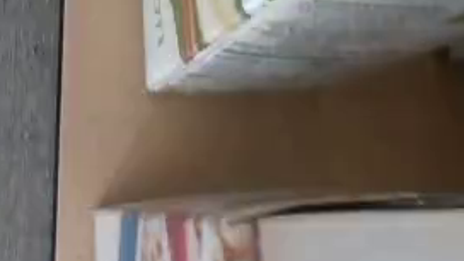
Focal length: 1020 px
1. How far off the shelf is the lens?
0.359 m.
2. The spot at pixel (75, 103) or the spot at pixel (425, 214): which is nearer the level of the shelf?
The spot at pixel (75, 103).
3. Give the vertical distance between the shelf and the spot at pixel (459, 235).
0.202 m.
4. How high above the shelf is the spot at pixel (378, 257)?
0.203 m.
